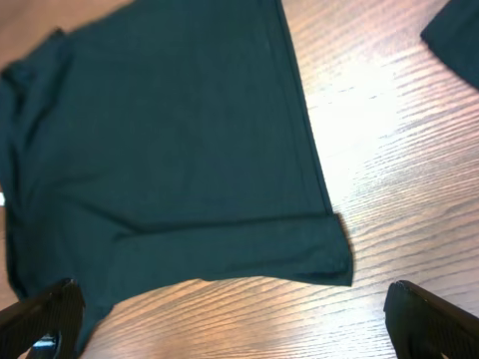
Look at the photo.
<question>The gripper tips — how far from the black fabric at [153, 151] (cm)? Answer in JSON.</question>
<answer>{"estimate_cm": 40.7}</answer>
